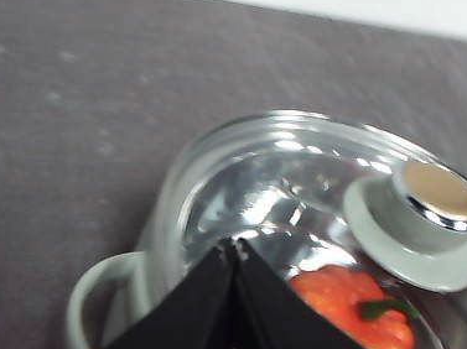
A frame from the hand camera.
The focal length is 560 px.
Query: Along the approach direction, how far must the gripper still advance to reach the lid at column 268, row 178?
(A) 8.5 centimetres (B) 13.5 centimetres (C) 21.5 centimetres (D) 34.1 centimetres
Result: (C) 21.5 centimetres
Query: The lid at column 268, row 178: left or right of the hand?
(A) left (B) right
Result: (B) right
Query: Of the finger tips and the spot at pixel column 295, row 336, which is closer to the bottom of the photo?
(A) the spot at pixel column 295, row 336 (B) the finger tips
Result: (A) the spot at pixel column 295, row 336
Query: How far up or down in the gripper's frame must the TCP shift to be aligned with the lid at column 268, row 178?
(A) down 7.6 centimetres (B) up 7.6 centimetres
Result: (A) down 7.6 centimetres
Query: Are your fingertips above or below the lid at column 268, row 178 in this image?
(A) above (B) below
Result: (B) below
